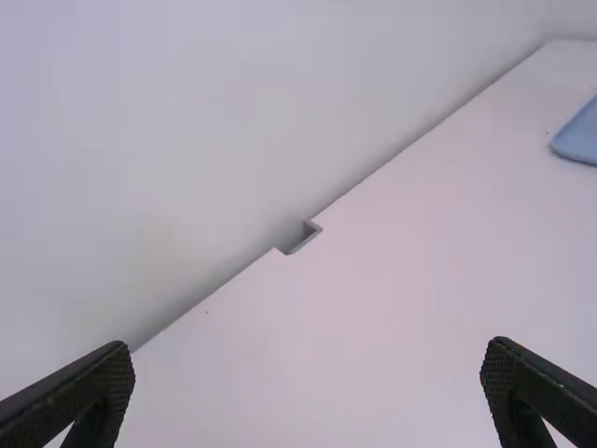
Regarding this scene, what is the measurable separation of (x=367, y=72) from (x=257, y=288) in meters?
0.345

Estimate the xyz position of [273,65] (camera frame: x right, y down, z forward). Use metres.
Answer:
(-0.038, -0.189, 0.424)

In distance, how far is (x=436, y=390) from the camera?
32.8 cm

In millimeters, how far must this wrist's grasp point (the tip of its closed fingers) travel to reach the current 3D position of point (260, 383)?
303

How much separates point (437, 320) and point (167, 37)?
0.385m

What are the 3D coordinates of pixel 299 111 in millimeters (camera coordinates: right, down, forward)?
(-9, -152, 476)

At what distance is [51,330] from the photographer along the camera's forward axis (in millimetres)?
377

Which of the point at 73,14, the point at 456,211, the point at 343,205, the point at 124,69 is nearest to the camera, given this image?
the point at 73,14

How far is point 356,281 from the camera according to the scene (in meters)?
0.438

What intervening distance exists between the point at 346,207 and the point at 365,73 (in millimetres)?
196

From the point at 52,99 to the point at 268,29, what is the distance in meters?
0.227

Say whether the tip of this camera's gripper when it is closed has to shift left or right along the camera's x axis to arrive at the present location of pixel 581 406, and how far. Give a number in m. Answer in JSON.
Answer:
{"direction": "right", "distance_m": 0.047}

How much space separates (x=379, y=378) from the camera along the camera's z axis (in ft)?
1.138

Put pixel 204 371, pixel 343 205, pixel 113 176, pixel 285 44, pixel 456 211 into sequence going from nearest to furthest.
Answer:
pixel 113 176, pixel 204 371, pixel 285 44, pixel 456 211, pixel 343 205

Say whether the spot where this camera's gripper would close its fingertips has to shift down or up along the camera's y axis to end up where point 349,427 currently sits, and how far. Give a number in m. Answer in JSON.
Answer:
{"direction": "down", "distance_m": 0.143}

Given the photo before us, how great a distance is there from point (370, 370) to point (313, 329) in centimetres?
7.7

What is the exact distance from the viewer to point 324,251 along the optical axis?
1.596 feet

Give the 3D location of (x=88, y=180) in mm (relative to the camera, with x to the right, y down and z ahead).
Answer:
(-208, -45, 344)

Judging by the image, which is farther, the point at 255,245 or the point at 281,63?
the point at 255,245

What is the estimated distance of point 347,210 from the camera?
1.764 ft

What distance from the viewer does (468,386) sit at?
0.325 metres

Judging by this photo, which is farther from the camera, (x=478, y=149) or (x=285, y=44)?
(x=478, y=149)

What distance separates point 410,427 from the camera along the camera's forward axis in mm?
311

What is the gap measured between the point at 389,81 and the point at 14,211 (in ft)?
1.660

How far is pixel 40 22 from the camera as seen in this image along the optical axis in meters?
0.279

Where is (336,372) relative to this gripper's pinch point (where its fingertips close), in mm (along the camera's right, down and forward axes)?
(29, 109, 265)

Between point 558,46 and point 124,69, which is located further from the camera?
point 558,46
